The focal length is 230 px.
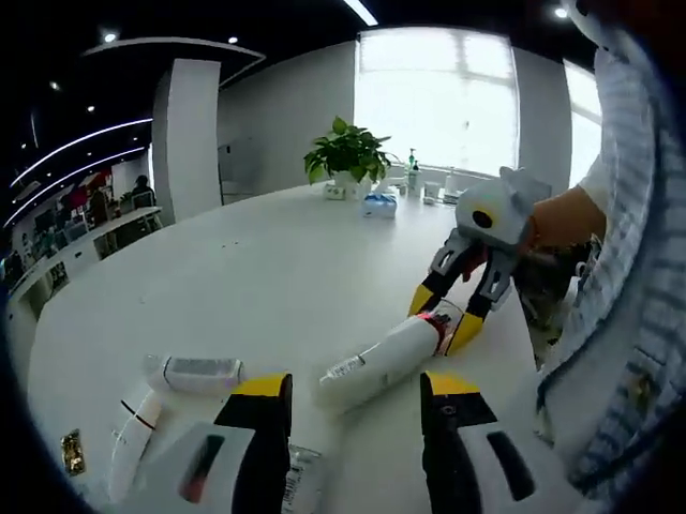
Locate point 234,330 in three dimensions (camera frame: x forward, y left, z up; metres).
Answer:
(0.234, 0.141, -0.072)

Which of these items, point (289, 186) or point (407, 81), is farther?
point (289, 186)

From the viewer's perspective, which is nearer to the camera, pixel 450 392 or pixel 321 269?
pixel 450 392

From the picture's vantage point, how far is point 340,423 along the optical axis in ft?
0.481

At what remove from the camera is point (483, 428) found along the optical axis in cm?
5.4

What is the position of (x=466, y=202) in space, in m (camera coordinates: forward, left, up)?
(0.204, -0.116, 0.069)

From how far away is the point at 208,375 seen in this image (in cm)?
15.0

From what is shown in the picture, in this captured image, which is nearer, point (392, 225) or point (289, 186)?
point (392, 225)

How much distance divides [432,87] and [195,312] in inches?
97.97

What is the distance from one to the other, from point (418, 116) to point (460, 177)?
0.738 metres

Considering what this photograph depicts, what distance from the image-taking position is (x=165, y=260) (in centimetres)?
40.6

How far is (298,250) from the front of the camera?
444 mm

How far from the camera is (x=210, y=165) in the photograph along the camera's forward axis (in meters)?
2.108

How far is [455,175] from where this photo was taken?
1877 millimetres

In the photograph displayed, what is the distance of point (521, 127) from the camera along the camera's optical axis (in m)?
1.400

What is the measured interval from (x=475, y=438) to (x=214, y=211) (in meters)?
1.111

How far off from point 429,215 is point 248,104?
3.124 m

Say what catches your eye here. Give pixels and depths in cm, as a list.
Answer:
- small jar (199, 373): 14.9 cm
- white table (267, 268): 37.5 cm
